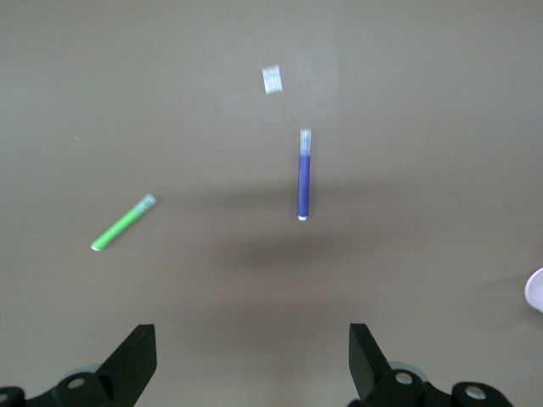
**Which sits closer to the frame's right border: the purple pen seen at 304,175 or the green pen seen at 124,223?
(A) the green pen
(B) the purple pen**
B

**Going to the purple pen seen at 304,175 after the green pen seen at 124,223, would the gripper head right or left?
(A) right
(B) left**
A

